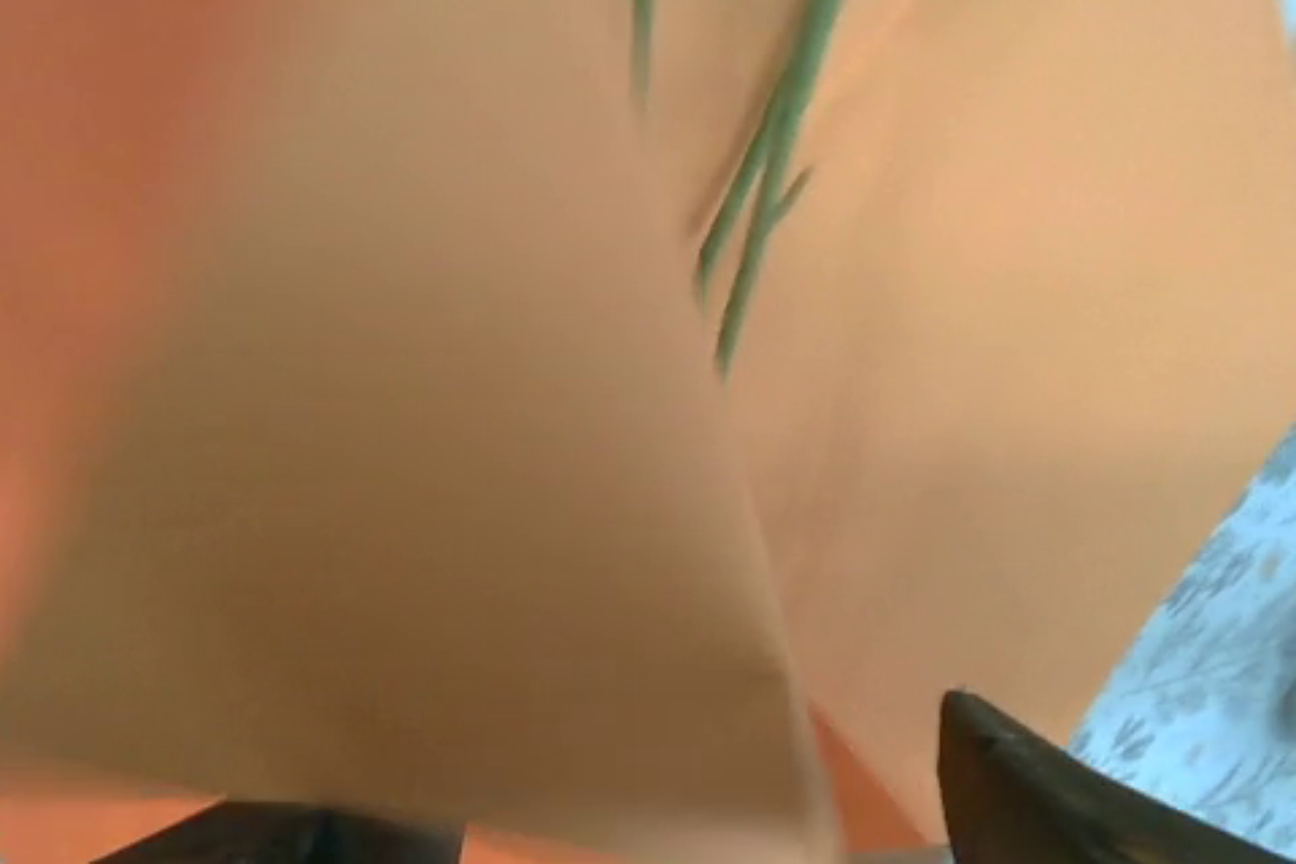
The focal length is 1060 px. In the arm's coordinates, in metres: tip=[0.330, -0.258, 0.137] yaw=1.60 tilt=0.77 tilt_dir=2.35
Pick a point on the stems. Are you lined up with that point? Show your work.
Stems: at (770, 184)
Spot straight below the gripper: (396, 496)
Gap right in the image ≈ 0.103 m
Gap up in the image ≈ 0.066 m
Image right, in the arm's axes = (cos(yaw), sin(yaw)) = (cos(1.60), sin(1.60)) = (-0.029, 1.000)
Image up, in the arm's axes = (-sin(yaw), cos(yaw)) = (-1.000, -0.029)
Move = gap right × image right + gap up × image up = 0.103 × (-0.029, 1.000) + 0.066 × (-1.000, -0.029) = (-0.069, 0.101) m
New position = tip + move = (0.330, -0.258) + (-0.069, 0.101) = (0.261, -0.157) m
Length of the move = √((-0.069)² + 0.101²) = 0.122 m
Lined up (within 0.02 m)? 0.122 ≥ 0.02, so no
